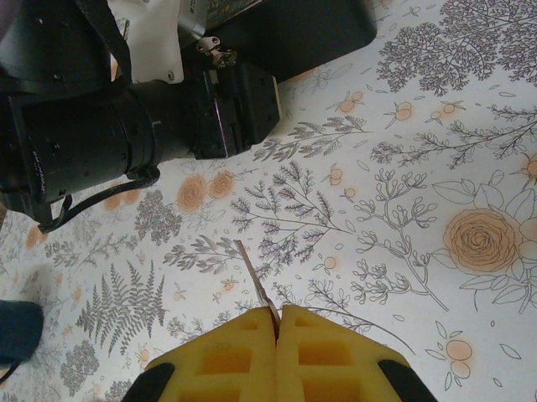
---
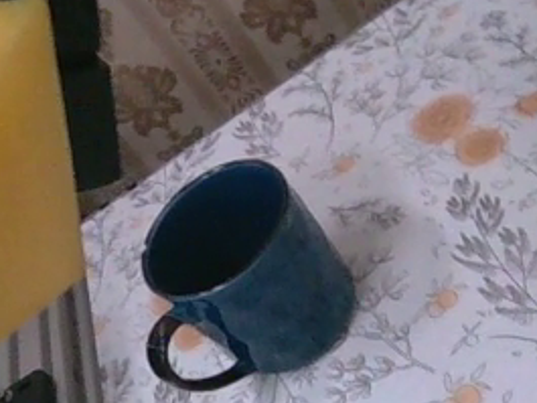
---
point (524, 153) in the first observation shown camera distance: 19.5 centimeters.
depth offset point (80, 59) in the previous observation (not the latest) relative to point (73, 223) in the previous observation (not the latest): -31.8 centimeters.
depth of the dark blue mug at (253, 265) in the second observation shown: 36.8 centimeters.
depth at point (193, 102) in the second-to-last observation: 23.2 centimeters.
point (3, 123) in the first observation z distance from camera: 15.4 centimeters.
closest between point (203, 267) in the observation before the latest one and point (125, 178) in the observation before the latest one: Point (203, 267) in the observation before the latest one.
